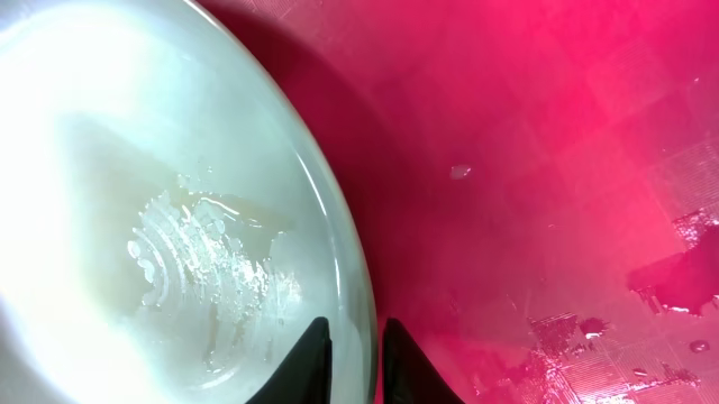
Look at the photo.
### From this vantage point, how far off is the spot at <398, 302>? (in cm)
10.1 cm

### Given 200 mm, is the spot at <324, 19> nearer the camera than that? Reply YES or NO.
YES

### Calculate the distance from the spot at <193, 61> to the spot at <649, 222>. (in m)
0.113 m

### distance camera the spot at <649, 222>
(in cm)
7.9 cm

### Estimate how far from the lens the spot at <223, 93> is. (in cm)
9.1 cm

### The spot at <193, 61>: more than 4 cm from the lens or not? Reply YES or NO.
YES

